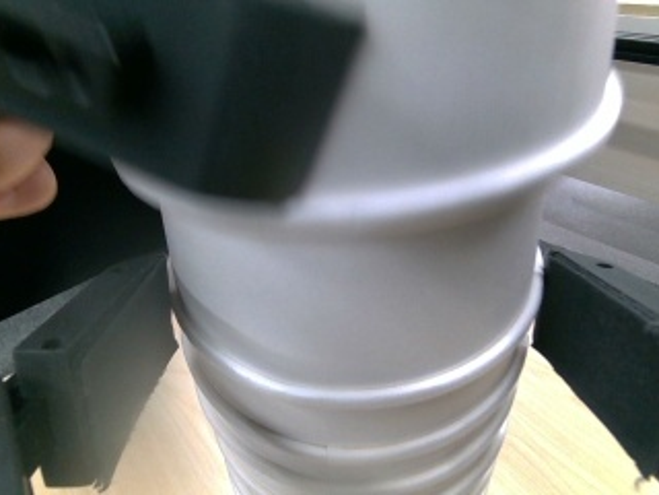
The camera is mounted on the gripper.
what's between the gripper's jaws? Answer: a stack of grey cups
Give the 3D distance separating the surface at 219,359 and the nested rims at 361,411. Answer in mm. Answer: approx 26 millimeters
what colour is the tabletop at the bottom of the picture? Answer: it's a light tan wood colour.
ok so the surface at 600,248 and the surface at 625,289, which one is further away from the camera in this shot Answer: The surface at 600,248 lies farther out.
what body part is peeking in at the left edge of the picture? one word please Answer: hand
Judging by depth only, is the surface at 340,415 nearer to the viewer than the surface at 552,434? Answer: yes
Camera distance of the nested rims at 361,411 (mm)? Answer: Roughly 75 millimeters.
